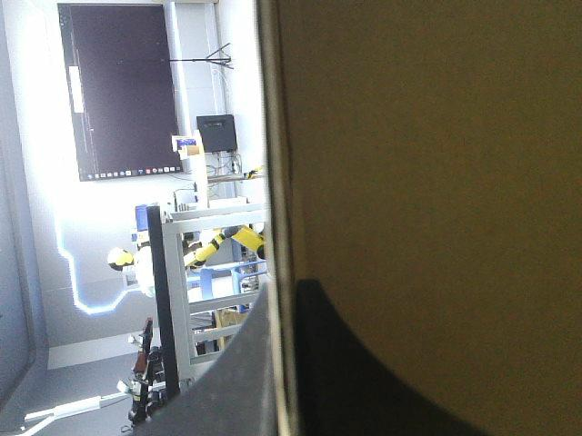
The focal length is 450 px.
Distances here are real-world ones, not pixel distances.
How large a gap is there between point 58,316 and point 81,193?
1542mm

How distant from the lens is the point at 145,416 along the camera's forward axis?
1957 mm

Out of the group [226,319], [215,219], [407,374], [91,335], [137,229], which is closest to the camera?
[407,374]

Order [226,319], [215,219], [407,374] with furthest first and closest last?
[226,319] → [215,219] → [407,374]

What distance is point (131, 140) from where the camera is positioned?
5351 millimetres

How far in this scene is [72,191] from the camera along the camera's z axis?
529.5cm

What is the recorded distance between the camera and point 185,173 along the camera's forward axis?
552.7 cm

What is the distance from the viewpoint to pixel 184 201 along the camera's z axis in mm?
5554

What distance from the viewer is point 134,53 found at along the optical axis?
5231 mm

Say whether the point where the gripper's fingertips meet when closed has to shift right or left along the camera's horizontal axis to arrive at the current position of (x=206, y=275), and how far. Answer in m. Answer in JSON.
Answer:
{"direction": "left", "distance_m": 0.834}

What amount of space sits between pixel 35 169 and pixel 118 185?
0.900 meters

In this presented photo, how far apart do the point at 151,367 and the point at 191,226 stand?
29.13 inches

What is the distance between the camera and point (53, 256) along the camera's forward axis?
17.637ft

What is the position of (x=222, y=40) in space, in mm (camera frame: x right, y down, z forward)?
(-775, -1857, 5384)

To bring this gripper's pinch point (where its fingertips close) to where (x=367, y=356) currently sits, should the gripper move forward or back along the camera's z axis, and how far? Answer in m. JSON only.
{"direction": "back", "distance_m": 0.040}

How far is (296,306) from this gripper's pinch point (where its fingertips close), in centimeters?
1.9

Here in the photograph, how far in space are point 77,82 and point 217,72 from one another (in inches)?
61.93

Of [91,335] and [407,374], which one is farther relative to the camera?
[91,335]

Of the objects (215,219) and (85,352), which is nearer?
(215,219)

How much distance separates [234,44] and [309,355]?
534.6cm

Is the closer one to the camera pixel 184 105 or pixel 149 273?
pixel 149 273

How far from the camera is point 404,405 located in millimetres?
64

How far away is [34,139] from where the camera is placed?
16.860 ft

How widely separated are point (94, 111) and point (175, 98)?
927 millimetres

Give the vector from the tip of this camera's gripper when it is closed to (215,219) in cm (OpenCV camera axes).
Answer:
(-27.8, 6.0, 161.6)

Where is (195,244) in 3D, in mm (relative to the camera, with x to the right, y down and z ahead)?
(-730, 393, 3594)

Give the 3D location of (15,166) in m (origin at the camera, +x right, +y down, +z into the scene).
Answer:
(-3.056, -0.328, 5.102)
